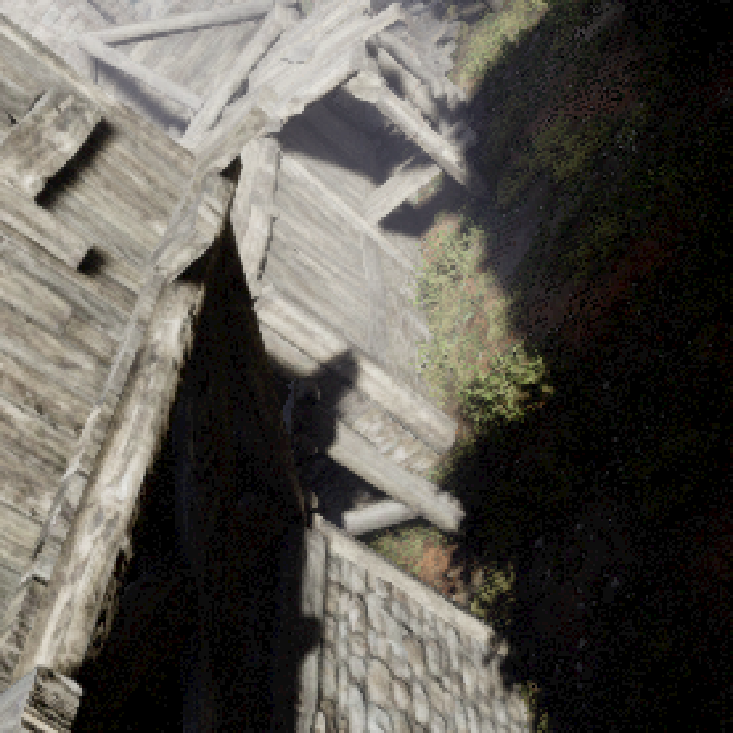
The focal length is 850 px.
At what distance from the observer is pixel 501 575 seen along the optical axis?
10.0 m

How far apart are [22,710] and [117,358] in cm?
197

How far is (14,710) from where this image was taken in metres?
2.11

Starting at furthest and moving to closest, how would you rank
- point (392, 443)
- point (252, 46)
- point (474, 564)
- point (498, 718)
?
point (252, 46) > point (392, 443) > point (474, 564) > point (498, 718)

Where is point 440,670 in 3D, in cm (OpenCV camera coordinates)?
(70, 289, 796)

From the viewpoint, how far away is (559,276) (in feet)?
40.8

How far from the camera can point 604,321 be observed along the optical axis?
10.7m

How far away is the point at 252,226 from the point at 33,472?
10344 mm

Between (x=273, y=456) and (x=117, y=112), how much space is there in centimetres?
303

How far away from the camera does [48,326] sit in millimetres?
3678

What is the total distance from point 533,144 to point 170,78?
496 inches

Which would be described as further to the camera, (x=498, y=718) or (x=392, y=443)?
(x=392, y=443)

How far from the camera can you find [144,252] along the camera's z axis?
15.6ft

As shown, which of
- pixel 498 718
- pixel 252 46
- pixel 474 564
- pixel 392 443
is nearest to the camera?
pixel 498 718

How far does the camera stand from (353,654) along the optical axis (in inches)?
284

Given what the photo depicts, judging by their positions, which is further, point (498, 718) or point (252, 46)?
point (252, 46)

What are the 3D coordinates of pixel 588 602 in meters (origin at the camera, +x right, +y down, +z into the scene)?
(2.18, 2.31, 8.24)

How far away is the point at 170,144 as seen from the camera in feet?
18.9

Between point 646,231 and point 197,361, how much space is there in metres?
6.93

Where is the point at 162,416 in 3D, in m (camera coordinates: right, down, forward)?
(-0.89, 0.23, 3.73)

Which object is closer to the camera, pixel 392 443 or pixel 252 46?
pixel 392 443

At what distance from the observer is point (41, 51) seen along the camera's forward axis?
17.6 ft

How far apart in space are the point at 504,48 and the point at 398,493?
1218 cm
